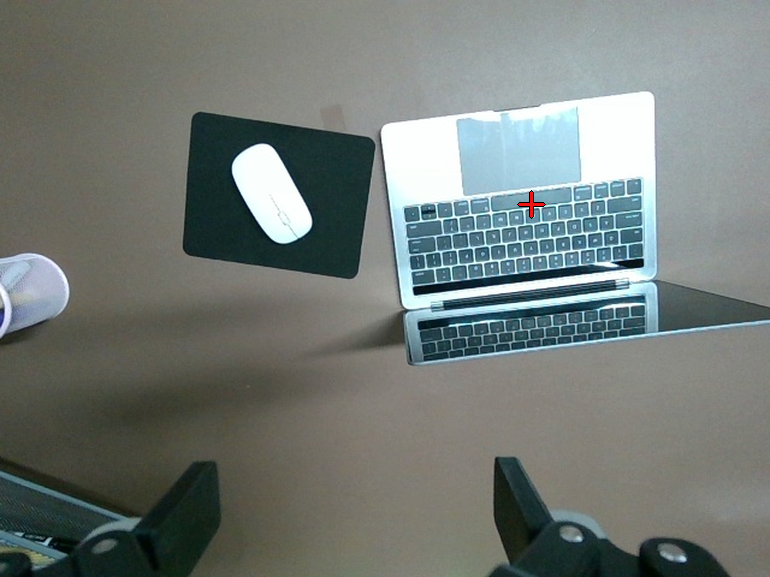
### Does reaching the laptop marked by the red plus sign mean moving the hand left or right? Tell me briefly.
My answer: right.

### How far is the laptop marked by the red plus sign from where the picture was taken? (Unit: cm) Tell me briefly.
Estimated at 52.9 centimeters.

